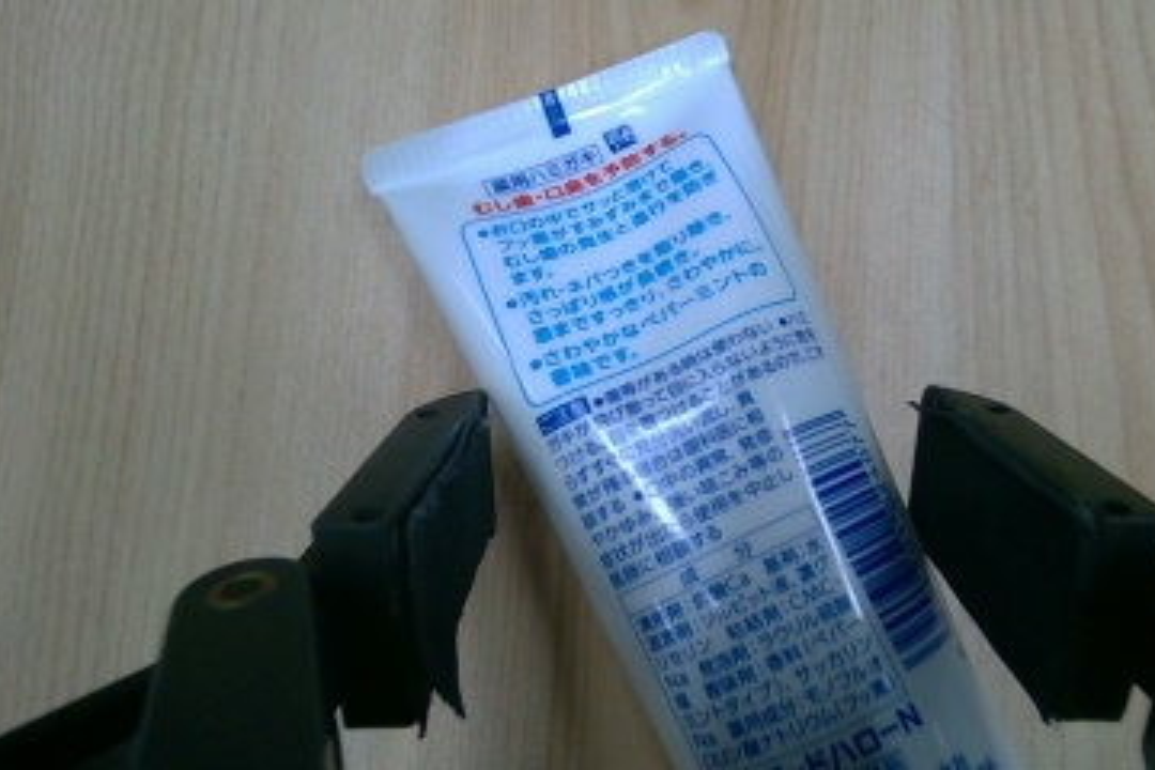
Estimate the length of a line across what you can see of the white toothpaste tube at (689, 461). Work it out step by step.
Actual span ≈ 4.6 cm
Opposite edges: (549, 518), (858, 393)
Apparent span = √((858 - 549)² + (518 - 393)²) = 333 px
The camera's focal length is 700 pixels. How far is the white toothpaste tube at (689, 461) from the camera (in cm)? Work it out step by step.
Distance from the camera = focal length × actual span / apparent span = 700 × 4.6 / 333 = 9.7 cm
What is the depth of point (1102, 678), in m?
0.07
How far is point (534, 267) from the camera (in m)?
0.10
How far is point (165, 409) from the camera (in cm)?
11.0
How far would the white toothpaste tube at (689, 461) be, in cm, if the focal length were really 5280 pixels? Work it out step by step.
Distance from the camera = focal length × actual span / apparent span = 5280 × 4.6 / 333 = 72.9 cm
